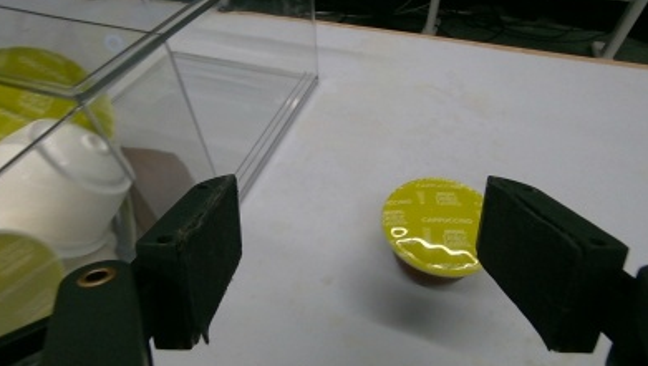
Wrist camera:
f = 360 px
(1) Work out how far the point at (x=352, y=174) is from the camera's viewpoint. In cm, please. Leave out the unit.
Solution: 23.2
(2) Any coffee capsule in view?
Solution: yep
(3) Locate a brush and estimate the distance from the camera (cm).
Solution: brush not found
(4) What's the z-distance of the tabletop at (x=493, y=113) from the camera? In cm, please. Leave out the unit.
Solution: 27.0
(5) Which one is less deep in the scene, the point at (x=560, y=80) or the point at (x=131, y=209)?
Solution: point at (x=131, y=209)
